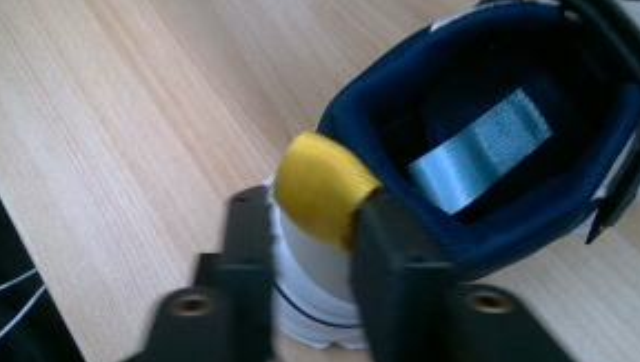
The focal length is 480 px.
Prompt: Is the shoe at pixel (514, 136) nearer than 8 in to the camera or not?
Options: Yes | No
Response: Yes

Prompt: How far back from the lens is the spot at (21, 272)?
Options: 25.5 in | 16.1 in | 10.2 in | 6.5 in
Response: 10.2 in

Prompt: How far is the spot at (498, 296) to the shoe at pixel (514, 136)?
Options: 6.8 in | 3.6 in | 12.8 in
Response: 3.6 in

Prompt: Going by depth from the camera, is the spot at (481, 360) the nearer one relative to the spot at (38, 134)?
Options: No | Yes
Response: Yes

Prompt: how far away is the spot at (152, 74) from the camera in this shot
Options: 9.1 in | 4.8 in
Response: 9.1 in

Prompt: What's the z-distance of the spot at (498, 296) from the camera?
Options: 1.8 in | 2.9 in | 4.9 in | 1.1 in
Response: 2.9 in

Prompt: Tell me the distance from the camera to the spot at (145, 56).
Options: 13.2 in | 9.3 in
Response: 9.3 in

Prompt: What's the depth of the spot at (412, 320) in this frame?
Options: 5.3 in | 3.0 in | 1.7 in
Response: 3.0 in

